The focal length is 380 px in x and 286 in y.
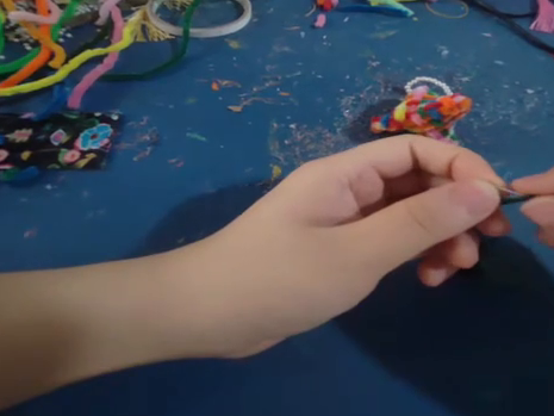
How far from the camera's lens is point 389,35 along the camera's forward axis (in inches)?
10.60

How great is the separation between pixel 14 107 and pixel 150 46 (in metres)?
0.106

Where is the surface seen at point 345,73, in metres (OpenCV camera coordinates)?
(0.050, -0.128, 0.253)

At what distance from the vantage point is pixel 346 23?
27.4 centimetres

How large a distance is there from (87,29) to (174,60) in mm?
85

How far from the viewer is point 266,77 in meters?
0.250

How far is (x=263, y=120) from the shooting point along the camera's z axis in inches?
9.34

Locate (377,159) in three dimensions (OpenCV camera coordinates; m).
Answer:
(0.039, -0.024, 0.143)

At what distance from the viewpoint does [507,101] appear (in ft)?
0.806

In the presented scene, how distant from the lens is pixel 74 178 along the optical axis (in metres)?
0.221

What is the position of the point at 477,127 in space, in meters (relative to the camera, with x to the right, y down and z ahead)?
(0.135, -0.069, 0.237)

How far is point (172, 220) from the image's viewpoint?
215 mm

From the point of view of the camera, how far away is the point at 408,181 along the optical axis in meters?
0.163

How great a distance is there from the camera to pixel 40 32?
0.249 metres
